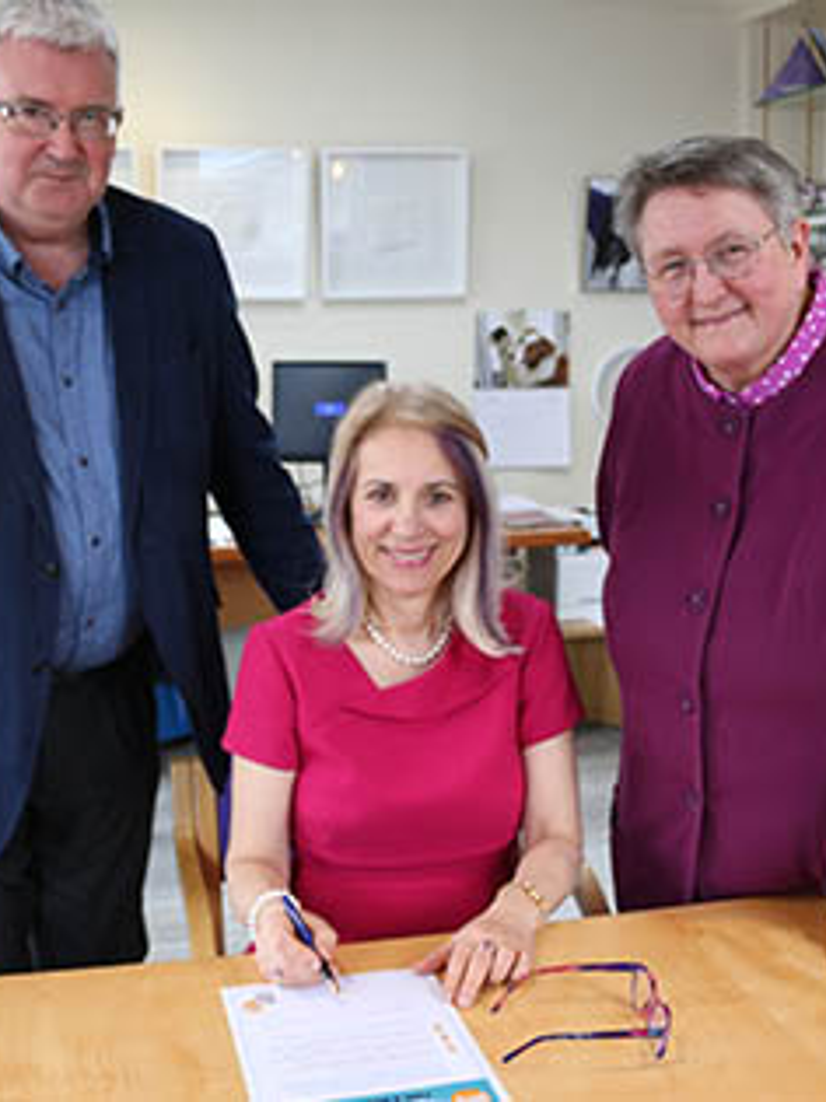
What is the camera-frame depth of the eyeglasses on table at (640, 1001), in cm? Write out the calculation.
Edge pixels: (492, 1011), (670, 1006)
Real span across the view ≈ 17.9 cm
Span in pixels = sqrt((670 - 492)^2 + (1011 - 1006)^2) = 178 px
Focal length ≈ 1360 px
Depth = focal length * real span / span in pixels = 1360 * 17.9 / 178 = 136.8 cm
